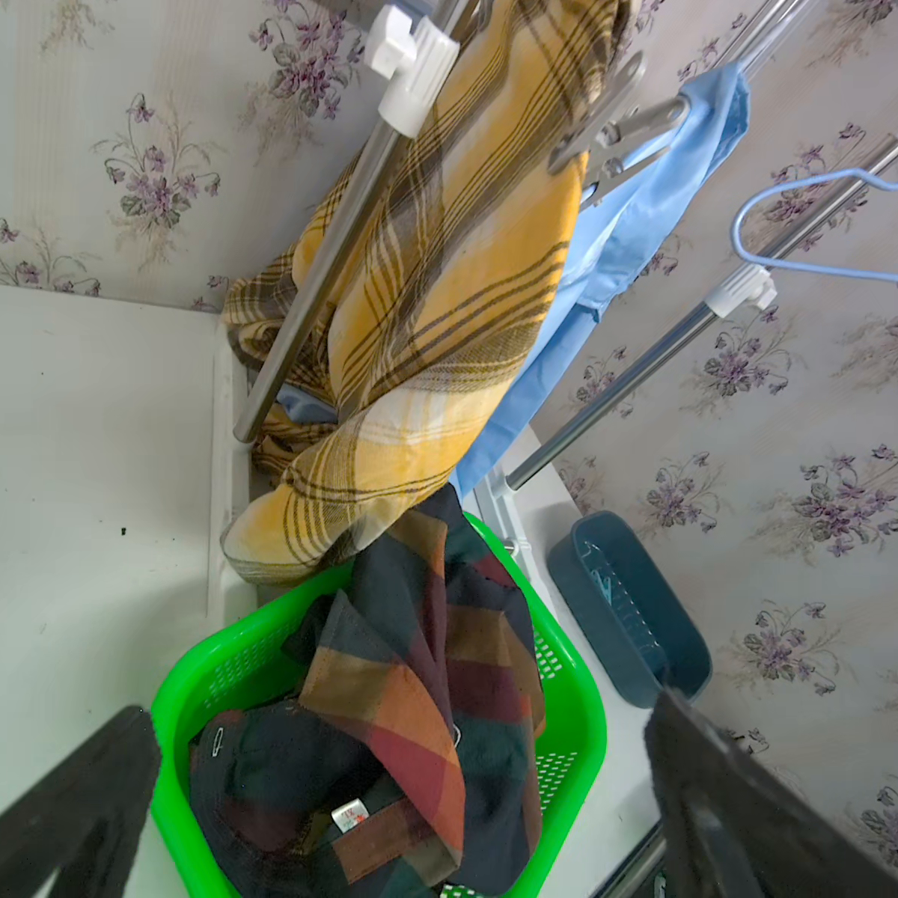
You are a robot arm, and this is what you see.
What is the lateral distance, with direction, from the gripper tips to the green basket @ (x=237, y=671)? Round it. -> Left by 13 centimetres
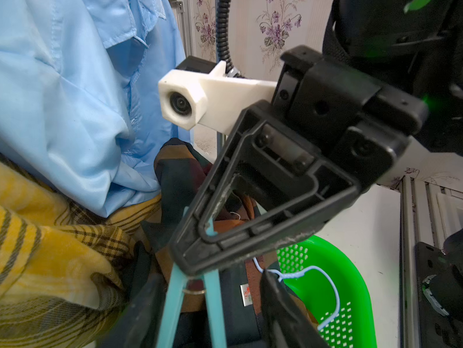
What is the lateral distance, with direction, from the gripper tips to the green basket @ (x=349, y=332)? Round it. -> Right by 16 centimetres
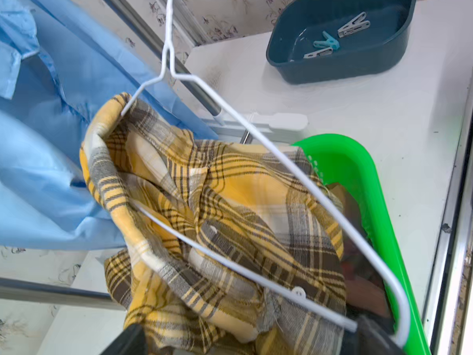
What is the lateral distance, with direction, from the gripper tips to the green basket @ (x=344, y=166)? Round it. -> Right by 12 centimetres
